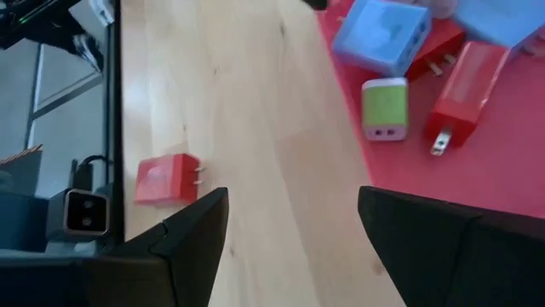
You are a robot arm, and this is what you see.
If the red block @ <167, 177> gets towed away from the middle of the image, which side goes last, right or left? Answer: Right.
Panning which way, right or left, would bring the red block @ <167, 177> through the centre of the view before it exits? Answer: Left.
